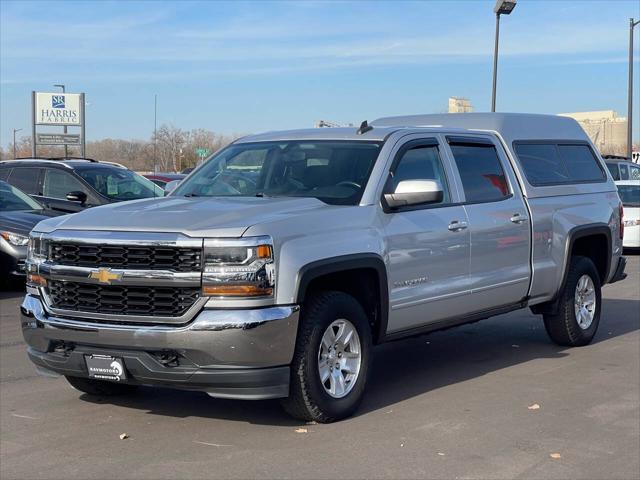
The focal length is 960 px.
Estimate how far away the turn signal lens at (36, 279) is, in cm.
629.3
